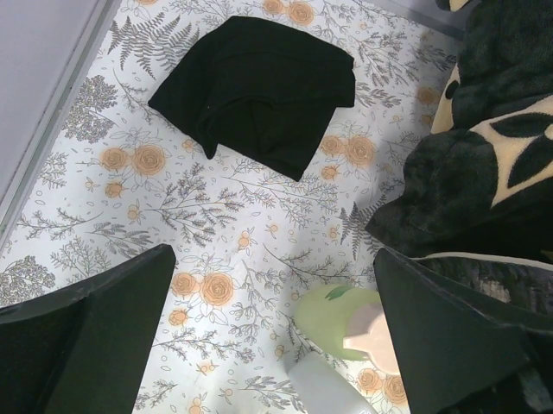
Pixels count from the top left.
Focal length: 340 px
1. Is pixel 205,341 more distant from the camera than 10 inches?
Yes.
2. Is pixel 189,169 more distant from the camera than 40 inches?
No.
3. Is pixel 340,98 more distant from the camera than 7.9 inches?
Yes.
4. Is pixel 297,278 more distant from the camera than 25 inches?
No.
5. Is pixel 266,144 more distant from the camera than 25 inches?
No.
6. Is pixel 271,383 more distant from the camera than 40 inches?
No.
